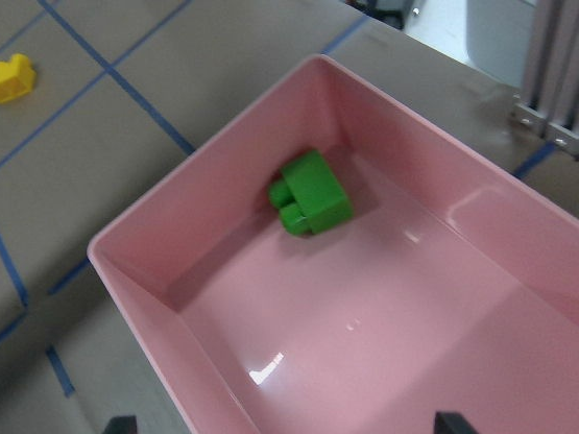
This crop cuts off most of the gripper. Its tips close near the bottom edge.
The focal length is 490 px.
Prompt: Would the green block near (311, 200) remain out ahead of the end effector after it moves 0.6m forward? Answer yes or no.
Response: No

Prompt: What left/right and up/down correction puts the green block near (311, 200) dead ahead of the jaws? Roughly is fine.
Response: Right 0.04m / up 0.07m

